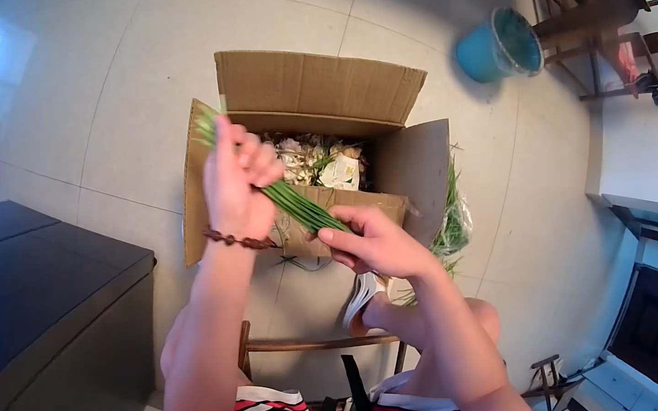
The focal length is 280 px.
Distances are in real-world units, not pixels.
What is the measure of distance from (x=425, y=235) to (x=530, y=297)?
3.655 feet

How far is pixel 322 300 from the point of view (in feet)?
2.945

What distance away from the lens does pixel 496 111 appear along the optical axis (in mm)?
948

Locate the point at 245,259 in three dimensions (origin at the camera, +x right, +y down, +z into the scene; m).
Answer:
(-0.087, 0.056, 0.279)

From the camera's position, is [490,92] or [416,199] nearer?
[416,199]

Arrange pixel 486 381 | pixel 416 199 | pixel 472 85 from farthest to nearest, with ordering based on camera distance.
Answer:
pixel 472 85 → pixel 416 199 → pixel 486 381

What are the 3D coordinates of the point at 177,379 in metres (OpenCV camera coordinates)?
(-0.160, 0.185, 0.227)

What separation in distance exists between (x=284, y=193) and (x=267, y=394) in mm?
333

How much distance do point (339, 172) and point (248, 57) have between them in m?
0.339

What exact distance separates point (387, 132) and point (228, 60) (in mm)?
390

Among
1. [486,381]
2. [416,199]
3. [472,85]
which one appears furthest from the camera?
[472,85]

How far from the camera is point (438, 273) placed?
0.303 metres

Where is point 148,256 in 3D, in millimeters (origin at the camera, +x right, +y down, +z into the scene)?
(-542, 149, 711)

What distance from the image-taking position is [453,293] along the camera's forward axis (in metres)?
0.308

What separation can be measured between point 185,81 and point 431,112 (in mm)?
828

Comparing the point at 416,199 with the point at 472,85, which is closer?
the point at 416,199

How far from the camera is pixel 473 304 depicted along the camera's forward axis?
16.08 inches

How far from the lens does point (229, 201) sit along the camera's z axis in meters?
0.262

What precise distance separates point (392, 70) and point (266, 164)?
0.303m

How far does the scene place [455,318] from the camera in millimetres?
309

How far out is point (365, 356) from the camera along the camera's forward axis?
102.1 cm

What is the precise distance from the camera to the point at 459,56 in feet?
2.885
